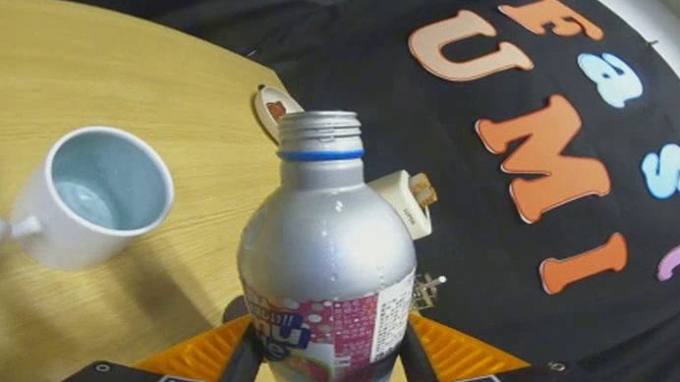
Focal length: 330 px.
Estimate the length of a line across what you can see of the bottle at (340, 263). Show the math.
Physical size ≈ 5.8 cm
Opposite edges: (238, 263), (416, 263)
Size in pixels = 416 - 238 = 178 px
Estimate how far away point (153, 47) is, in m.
0.380
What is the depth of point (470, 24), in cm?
69.7
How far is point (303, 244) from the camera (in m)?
0.093
